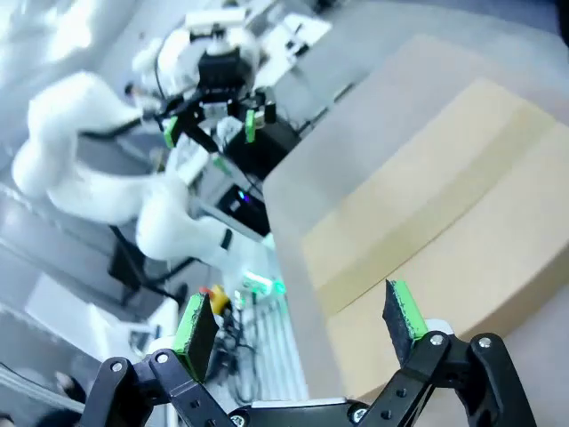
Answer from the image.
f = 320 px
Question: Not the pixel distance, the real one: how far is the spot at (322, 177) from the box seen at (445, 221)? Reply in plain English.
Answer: The Euclidean distance from the spot at (322, 177) to the box seen at (445, 221) measures 41.4 cm.

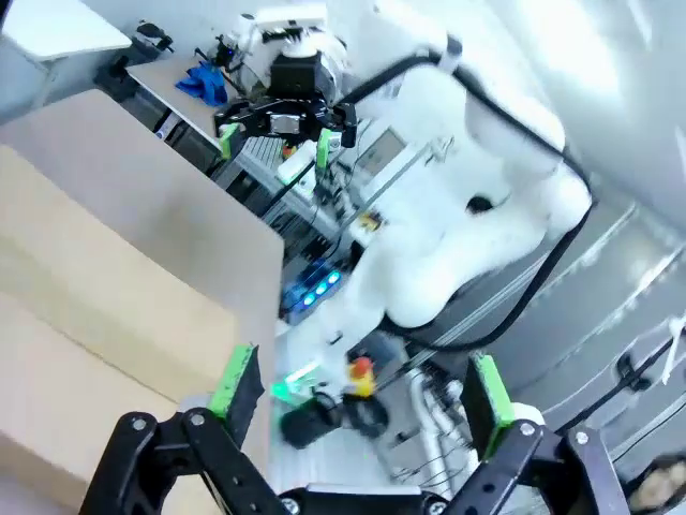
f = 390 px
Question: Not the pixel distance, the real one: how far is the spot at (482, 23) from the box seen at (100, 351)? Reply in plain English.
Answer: The Euclidean distance from the spot at (482, 23) to the box seen at (100, 351) measures 332.6 cm.

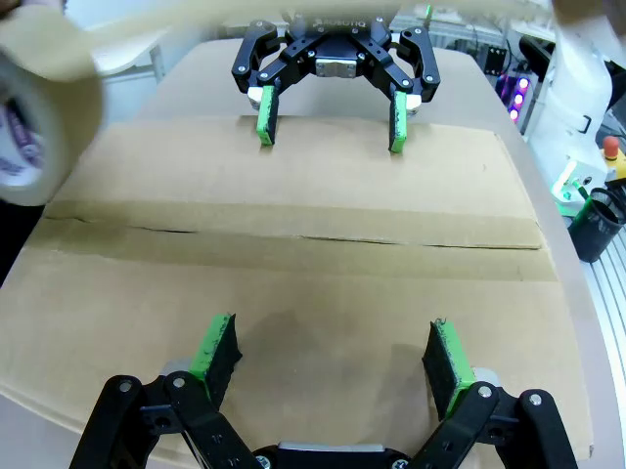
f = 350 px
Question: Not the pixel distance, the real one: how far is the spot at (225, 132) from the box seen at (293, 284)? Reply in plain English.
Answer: The Euclidean distance from the spot at (225, 132) to the box seen at (293, 284) measures 14.8 cm.

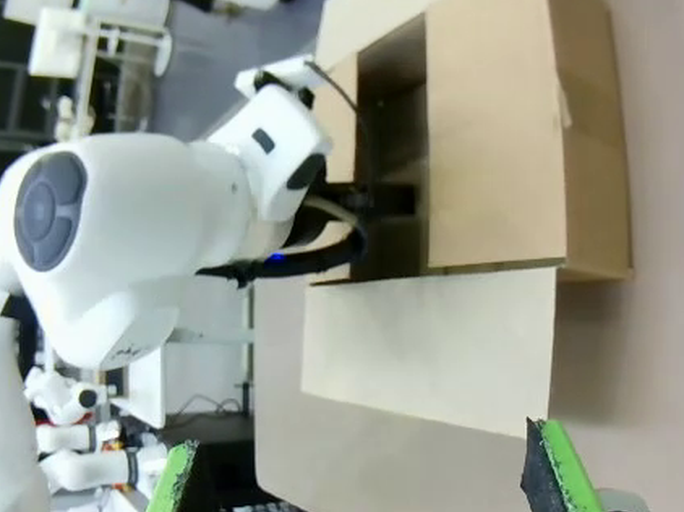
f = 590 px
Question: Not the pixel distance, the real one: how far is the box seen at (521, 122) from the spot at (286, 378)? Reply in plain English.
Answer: The Euclidean distance from the box seen at (521, 122) to the spot at (286, 378) measures 62.1 cm.

